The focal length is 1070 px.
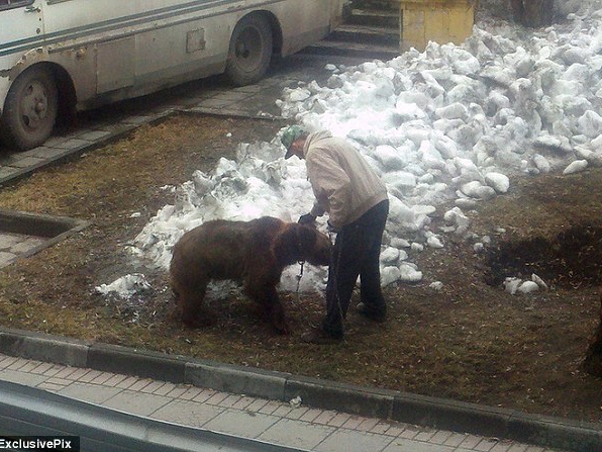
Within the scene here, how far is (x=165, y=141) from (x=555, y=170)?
4424 millimetres

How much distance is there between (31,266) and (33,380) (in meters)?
1.81

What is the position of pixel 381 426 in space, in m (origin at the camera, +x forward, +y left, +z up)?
(6.52, -0.49, -1.22)

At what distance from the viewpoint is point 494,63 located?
12096 mm

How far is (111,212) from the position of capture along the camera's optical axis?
395 inches

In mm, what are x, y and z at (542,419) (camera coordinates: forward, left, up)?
(6244, -1411, -1125)

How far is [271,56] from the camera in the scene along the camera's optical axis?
15289 millimetres

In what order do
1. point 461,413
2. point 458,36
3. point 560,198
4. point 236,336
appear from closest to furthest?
point 461,413, point 236,336, point 560,198, point 458,36

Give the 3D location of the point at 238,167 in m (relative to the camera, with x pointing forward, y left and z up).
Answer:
(10.20, 0.59, 0.56)

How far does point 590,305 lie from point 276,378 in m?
2.51

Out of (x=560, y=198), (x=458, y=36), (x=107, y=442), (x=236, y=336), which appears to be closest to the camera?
(x=107, y=442)

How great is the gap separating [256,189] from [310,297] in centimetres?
159

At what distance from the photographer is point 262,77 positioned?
15.3 metres

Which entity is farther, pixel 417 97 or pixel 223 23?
pixel 223 23

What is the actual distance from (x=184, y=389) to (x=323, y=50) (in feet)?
33.3

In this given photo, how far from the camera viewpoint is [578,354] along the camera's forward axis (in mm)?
7033

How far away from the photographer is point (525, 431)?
6.22 meters

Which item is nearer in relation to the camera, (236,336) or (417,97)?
(236,336)

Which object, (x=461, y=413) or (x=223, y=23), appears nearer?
(x=461, y=413)

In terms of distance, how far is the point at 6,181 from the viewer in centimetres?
1104

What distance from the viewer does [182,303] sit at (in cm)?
767

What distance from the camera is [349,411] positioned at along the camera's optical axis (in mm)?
6692

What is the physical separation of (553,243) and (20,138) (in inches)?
245
